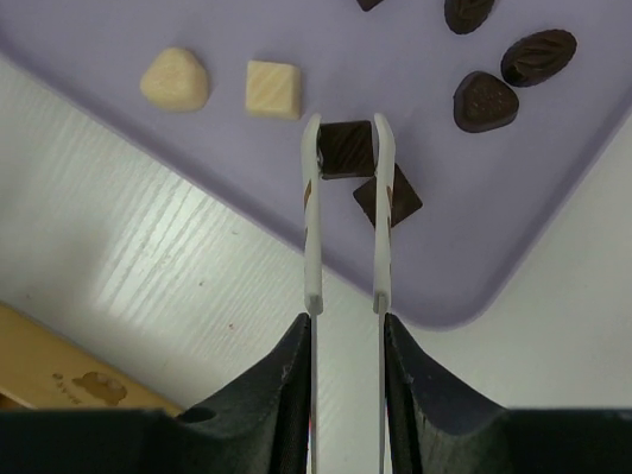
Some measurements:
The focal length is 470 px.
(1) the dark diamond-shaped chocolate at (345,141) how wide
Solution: 2.2 cm.
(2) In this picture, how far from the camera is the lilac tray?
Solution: 23.6 cm.
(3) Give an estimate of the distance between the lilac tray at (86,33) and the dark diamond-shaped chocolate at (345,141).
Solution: 15.6 cm.
